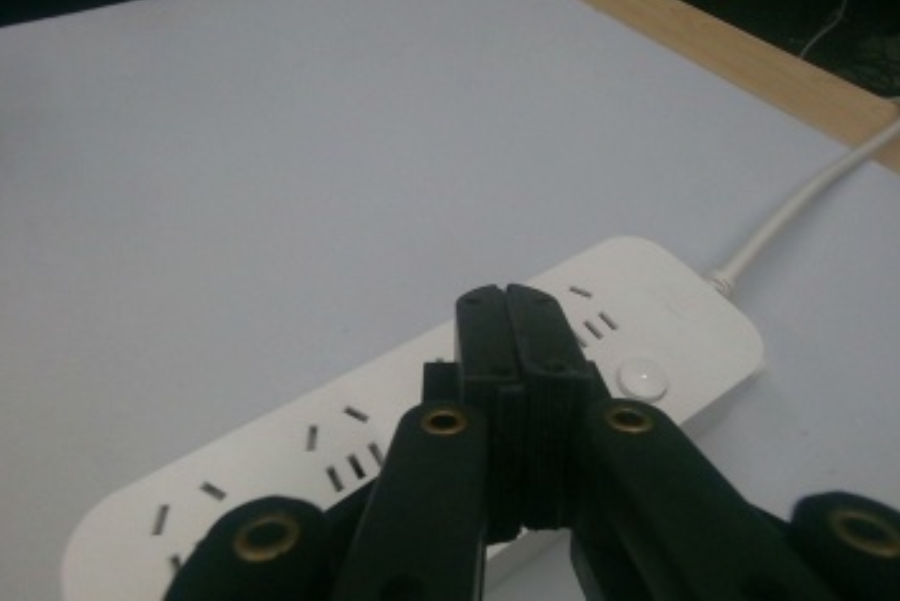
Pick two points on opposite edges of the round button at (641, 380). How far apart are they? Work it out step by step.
Actual span ≈ 1.5 cm
Endpoints: (617, 380), (668, 380)
Apparent span = 668 - 617 = 51 px
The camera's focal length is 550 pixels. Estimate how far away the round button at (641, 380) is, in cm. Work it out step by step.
Distance from the camera = focal length × actual span / apparent span = 550 × 1.5 / 51 = 16.2 cm
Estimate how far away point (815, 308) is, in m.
0.221
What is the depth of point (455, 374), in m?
0.087
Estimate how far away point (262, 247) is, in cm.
24.7
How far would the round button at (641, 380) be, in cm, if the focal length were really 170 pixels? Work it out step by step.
Distance from the camera = focal length × actual span / apparent span = 170 × 1.5 / 51 = 5.0 cm
